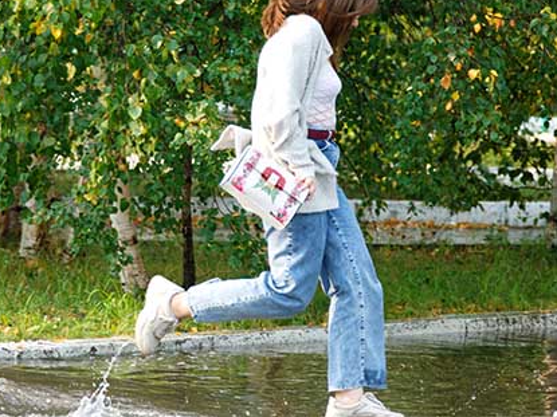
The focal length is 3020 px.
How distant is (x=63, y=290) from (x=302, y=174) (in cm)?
919

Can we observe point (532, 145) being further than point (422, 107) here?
Yes

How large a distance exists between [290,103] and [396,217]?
895 inches

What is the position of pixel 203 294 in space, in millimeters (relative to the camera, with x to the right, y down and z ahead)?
(-315, 360, 12664)

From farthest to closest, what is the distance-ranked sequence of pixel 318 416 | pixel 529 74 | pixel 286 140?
pixel 529 74 > pixel 318 416 > pixel 286 140

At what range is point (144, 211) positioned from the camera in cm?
2002

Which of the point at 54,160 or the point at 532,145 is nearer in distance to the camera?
the point at 54,160

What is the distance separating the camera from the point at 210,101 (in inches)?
672

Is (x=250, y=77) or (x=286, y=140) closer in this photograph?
(x=286, y=140)

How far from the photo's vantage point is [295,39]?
38.7 ft

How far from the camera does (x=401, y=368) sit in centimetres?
1688

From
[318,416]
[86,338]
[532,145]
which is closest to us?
[318,416]

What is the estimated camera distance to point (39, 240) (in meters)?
25.1

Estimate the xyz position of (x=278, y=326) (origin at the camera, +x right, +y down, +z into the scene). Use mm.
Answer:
(0, 729, 18661)

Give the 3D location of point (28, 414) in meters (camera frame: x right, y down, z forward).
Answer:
(-1.09, 0.90, 13.19)

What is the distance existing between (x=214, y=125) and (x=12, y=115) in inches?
55.0

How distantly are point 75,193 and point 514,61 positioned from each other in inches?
178

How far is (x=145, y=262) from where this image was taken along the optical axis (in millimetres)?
25238

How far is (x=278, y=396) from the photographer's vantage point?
15.0 m

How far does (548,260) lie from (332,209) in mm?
14517

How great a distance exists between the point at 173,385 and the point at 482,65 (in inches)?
163

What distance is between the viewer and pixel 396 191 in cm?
3435

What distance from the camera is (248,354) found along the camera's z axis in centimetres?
1757
